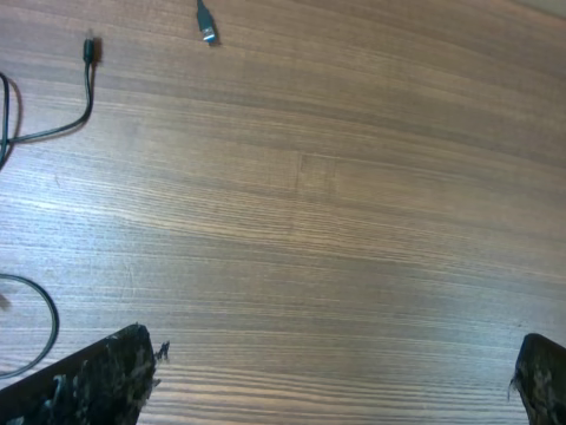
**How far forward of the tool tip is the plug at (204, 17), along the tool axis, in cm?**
38.4cm

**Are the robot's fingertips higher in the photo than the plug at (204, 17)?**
no

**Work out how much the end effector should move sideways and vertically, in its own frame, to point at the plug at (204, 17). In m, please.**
left 0.145m and up 0.082m

